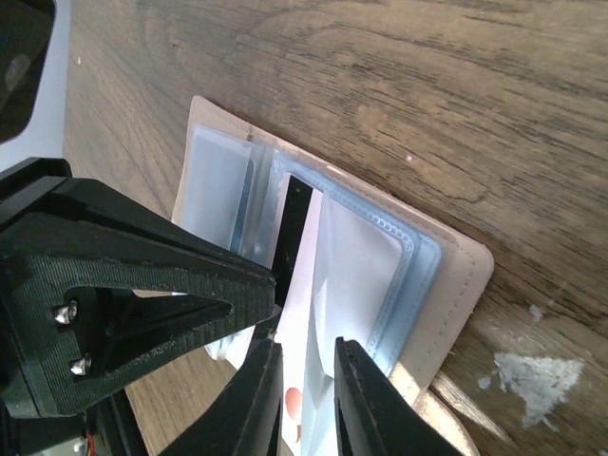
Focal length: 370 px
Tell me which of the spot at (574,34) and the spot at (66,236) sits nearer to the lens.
The spot at (574,34)

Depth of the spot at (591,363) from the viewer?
73 mm

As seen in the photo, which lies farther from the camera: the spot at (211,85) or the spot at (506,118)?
The spot at (211,85)

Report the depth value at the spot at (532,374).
81 mm

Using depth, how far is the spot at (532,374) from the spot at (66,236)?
122 mm

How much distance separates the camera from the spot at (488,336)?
87 mm

